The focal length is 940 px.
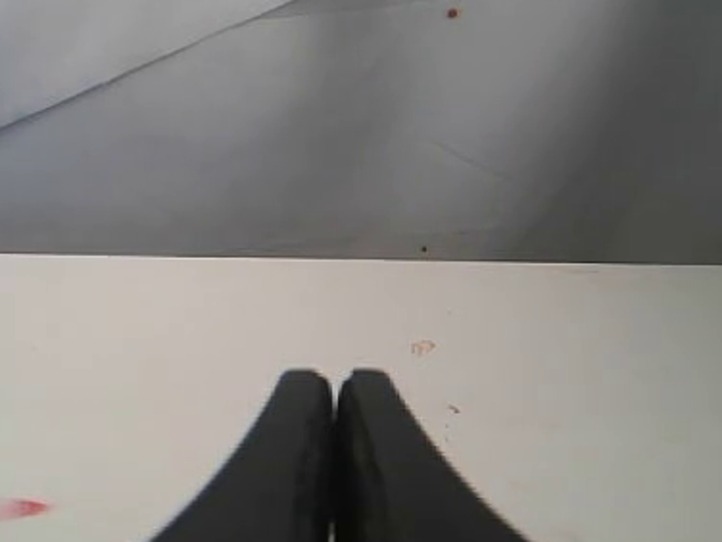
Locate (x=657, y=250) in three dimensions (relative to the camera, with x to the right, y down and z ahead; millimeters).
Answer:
(312, -22, 1016)

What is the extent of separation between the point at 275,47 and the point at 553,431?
539 millimetres

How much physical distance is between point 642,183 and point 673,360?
0.43 metres

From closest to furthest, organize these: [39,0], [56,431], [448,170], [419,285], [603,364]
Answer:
[56,431]
[603,364]
[419,285]
[39,0]
[448,170]

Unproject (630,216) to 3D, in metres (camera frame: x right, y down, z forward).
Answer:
(0.280, -0.058, 1.000)

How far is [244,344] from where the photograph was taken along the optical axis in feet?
1.97

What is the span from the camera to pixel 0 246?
1.00 m

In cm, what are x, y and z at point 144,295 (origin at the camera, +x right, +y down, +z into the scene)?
(-15.1, 1.7, 65.9)

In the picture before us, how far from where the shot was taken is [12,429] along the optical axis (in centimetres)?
51.2

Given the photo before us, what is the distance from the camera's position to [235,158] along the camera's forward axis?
969mm

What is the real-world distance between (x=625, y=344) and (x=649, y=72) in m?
0.42

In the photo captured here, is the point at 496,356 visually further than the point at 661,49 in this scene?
No

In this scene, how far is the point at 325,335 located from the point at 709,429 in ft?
0.76

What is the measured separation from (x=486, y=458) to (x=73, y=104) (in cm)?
62.5

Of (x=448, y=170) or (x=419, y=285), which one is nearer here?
(x=419, y=285)

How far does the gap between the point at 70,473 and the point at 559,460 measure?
0.25 m

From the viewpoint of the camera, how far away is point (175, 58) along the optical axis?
92.6cm

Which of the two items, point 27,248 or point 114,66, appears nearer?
point 114,66

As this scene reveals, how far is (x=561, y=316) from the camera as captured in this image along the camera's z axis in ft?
2.12

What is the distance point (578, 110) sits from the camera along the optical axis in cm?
95.6

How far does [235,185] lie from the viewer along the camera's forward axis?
3.215 ft

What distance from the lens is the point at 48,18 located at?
90.2 centimetres

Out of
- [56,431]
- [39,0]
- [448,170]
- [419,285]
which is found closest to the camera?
[56,431]
